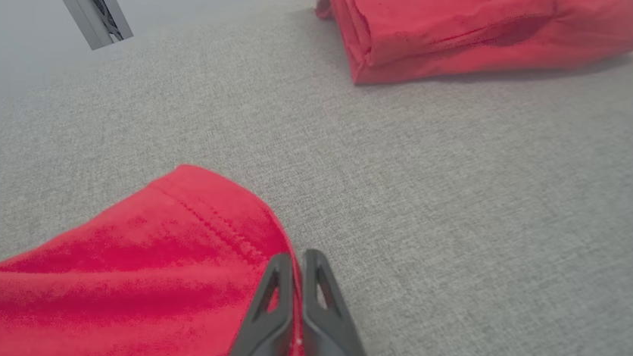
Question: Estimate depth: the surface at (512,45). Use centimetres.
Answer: That's 19.4 centimetres.

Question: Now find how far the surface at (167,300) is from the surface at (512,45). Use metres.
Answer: That's roughly 0.191 metres.

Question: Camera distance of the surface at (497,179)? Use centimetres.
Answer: About 14.8 centimetres.

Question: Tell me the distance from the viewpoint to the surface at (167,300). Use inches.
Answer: Around 4.3 inches.

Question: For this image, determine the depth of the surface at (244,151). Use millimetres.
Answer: 173 millimetres, roughly.

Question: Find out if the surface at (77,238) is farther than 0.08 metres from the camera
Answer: yes

